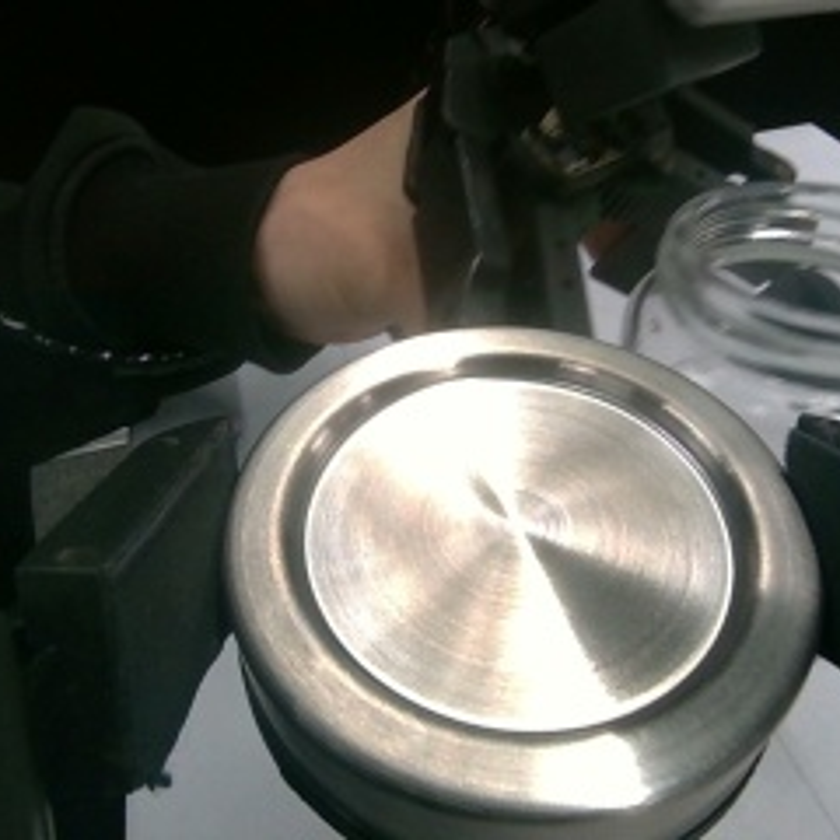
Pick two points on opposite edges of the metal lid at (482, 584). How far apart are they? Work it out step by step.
Real size ~ 6.1 cm
Opposite edges: (229, 584), (817, 584)
Size in pixels = 817 - 229 = 588 px
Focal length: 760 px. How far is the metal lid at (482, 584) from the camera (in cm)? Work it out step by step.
Depth = focal length * real size / size in pixels = 760 * 6.1 / 588 = 7.9 cm
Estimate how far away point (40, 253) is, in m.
0.250
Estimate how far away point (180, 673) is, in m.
0.074
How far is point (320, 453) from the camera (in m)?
0.088
